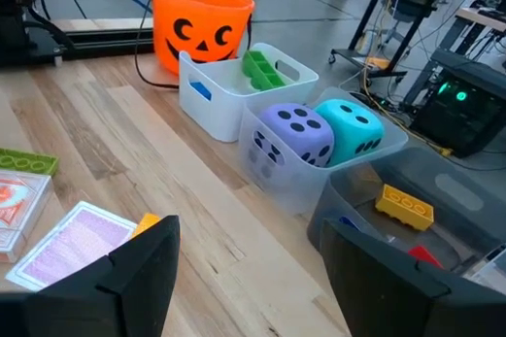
1. To keep clear of the purple die at (300, 126), which way should the gripper head, right or left, from the camera's view?
left
2. Which way should the gripper move sideways to back away from the purple die at (300, 126), left or right, from the camera's view?
left
